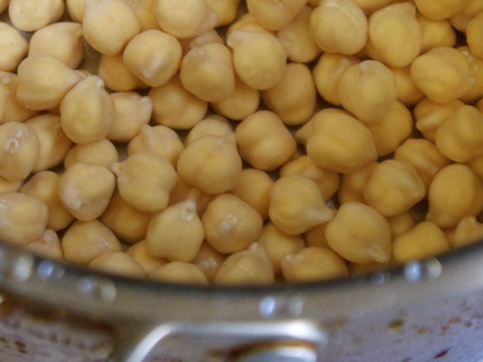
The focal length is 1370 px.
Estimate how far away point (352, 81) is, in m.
0.30
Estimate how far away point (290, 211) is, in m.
0.29
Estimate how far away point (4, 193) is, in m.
0.29
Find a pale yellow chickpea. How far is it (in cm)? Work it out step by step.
Location: (339, 141)
Edge pixels: (311, 123), (372, 161)
Size in the image = sqrt((372 - 311)**2 + (161 - 123)**2) = 72 px
Physical size ~ 1.5 cm
Depth = focal length * physical size / size in the image = 1370 * 1.5 / 72 = 28.5 cm
